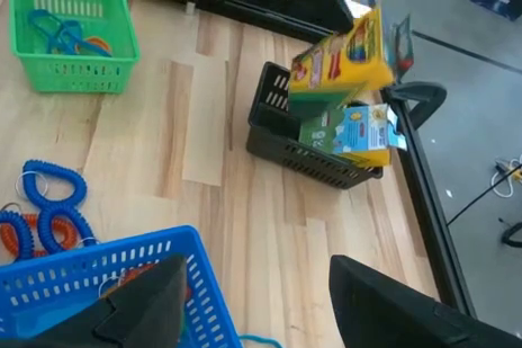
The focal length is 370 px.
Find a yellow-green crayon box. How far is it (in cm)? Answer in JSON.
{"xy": [342, 68], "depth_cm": 32.3}
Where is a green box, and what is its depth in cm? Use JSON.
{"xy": [74, 73], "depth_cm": 35.7}
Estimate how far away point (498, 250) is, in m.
1.743
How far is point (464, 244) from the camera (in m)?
1.687
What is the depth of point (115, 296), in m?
0.075
